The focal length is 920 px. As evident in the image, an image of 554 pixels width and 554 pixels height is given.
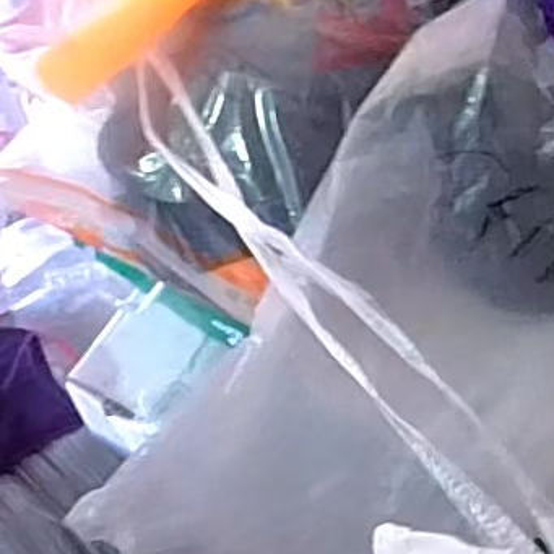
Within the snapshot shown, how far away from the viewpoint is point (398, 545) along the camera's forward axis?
287mm

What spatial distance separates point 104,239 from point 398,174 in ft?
0.71

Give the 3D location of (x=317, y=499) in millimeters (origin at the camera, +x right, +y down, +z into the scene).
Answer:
(20, 107, 447)

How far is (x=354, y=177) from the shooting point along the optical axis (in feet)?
1.58

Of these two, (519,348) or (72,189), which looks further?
(72,189)

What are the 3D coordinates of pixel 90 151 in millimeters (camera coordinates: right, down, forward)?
(-119, -81, 599)

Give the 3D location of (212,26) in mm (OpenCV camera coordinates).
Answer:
(-41, -160, 583)

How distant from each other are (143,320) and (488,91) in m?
0.44

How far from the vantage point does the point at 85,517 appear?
38.9cm

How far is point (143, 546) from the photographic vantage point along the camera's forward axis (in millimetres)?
399

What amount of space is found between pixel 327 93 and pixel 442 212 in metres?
0.11

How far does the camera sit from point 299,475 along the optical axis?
444mm

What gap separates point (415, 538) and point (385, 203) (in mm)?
234

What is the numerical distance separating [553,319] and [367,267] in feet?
0.42

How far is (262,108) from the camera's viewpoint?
1.833ft

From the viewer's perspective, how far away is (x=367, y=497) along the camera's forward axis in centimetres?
45.7

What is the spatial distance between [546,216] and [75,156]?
299mm

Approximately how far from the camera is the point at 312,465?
447 mm

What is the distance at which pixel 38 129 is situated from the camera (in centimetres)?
62.3

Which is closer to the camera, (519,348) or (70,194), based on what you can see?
(519,348)
